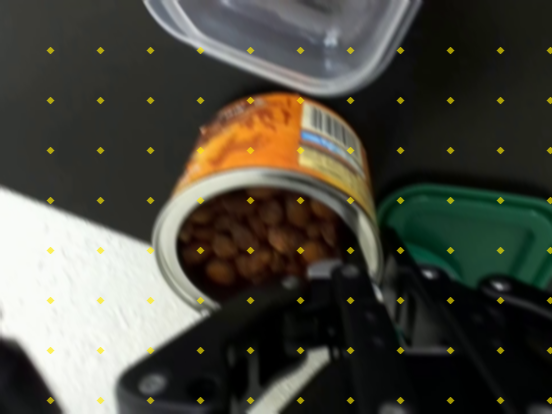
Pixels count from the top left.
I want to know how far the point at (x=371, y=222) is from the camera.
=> approx. 14.5 centimeters
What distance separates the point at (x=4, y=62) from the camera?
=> approx. 21.5 centimeters
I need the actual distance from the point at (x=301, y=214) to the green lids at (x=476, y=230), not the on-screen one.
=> approx. 9.9 centimeters
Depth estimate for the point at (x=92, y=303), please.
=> approx. 31.6 centimeters
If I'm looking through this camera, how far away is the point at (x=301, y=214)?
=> approx. 16.7 centimeters
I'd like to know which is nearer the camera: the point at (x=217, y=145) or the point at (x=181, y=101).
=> the point at (x=217, y=145)
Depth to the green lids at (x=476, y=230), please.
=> approx. 20.8 centimeters
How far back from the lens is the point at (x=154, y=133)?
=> approx. 21.9 centimeters
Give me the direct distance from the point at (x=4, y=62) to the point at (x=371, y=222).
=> approx. 19.8 centimeters
